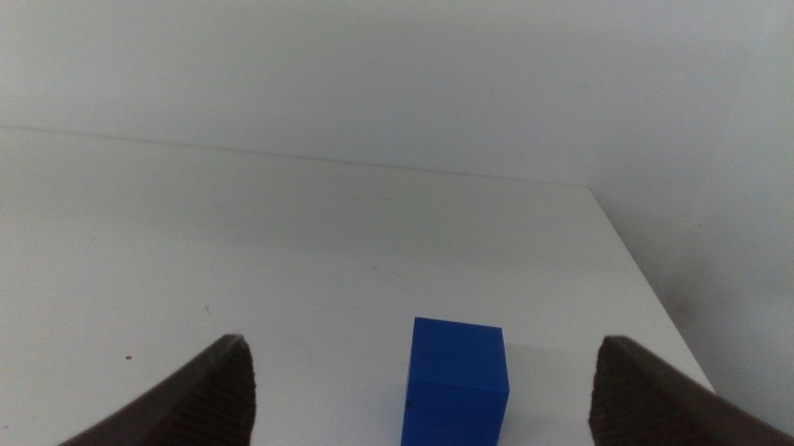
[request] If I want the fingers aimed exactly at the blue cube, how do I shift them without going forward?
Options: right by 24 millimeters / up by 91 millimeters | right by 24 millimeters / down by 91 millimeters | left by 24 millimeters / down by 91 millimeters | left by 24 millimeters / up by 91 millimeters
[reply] right by 24 millimeters / down by 91 millimeters
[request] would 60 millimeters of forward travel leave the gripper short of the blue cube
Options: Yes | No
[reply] Yes
